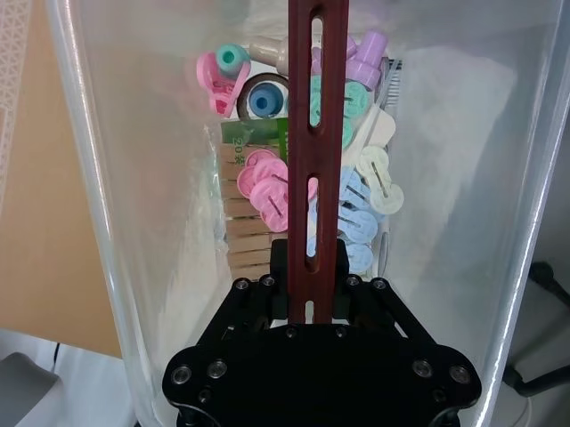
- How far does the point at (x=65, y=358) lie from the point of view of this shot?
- The point at (x=65, y=358) sits about 26.5 inches away.
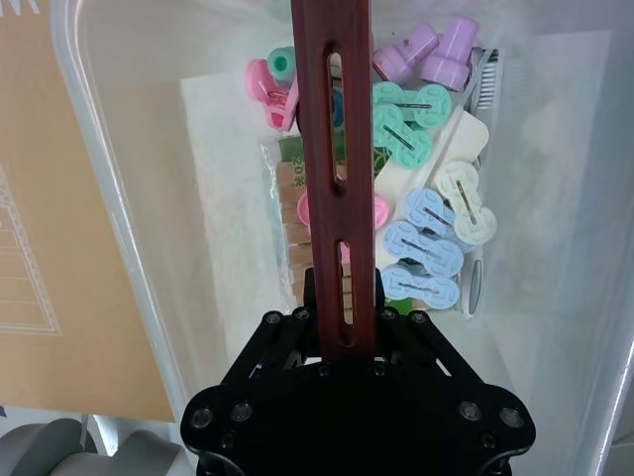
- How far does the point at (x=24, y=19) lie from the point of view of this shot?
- The point at (x=24, y=19) sits about 13.3 inches away.
